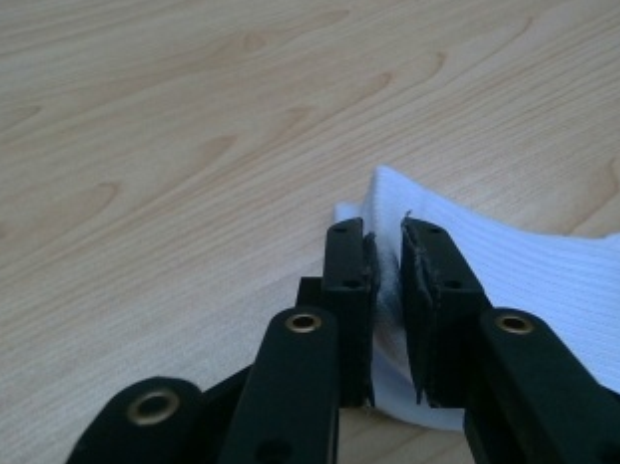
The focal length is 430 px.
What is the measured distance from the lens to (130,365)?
0.139 meters

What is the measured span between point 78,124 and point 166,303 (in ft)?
0.335

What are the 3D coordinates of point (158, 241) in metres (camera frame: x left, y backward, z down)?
(0.055, -0.163, 0.004)

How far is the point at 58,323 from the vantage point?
0.483 ft

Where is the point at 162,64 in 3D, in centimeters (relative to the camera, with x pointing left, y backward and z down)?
(7.3, -21.9, -8.3)

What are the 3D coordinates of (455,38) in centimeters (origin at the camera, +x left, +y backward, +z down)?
(-7.8, -22.5, -10.3)

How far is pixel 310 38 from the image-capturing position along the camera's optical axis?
228 mm

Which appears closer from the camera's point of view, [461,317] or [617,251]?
[461,317]

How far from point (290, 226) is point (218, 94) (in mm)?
83

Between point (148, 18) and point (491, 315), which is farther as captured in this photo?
point (148, 18)

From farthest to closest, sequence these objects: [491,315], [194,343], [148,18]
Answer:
[148,18]
[194,343]
[491,315]

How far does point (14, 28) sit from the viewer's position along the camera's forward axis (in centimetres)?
23.9

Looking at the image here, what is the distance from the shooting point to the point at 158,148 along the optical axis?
0.189m

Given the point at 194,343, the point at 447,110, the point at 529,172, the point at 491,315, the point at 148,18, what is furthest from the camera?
the point at 148,18

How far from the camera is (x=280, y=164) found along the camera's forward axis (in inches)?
7.14

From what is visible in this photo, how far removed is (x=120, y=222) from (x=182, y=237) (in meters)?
0.026

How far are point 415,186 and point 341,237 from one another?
0.067 metres

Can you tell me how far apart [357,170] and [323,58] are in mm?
75

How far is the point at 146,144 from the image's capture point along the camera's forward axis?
7.48 inches

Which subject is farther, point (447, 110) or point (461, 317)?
point (447, 110)

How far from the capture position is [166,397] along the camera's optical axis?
0.062 meters

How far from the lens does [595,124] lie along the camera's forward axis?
0.187m
